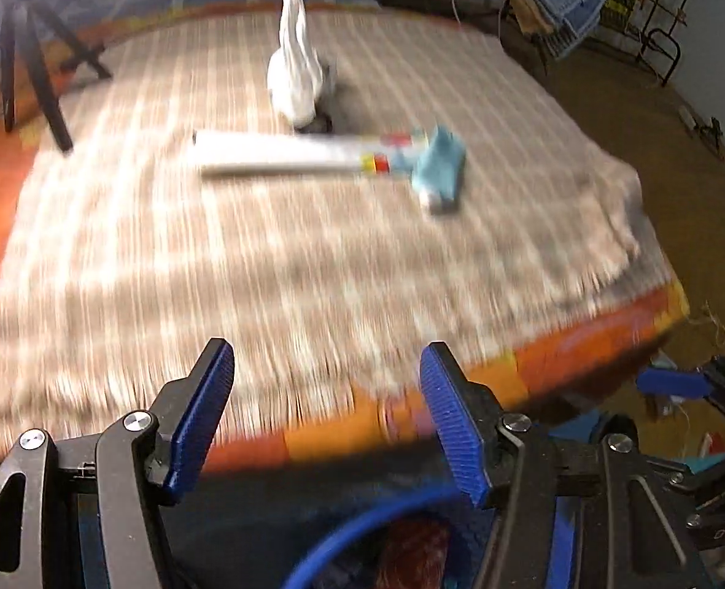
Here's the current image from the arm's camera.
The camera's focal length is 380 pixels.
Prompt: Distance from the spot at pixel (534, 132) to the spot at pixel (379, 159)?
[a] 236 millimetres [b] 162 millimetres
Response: [a]

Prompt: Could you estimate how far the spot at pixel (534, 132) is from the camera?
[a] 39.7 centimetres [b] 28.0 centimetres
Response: [a]

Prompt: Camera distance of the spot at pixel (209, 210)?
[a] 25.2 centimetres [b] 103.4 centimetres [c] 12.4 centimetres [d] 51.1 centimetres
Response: [a]

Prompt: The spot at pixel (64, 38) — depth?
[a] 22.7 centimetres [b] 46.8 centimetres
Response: [a]

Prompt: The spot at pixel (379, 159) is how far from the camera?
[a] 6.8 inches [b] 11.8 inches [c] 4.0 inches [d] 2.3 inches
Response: [b]

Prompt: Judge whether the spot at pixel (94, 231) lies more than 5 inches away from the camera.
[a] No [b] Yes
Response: [b]

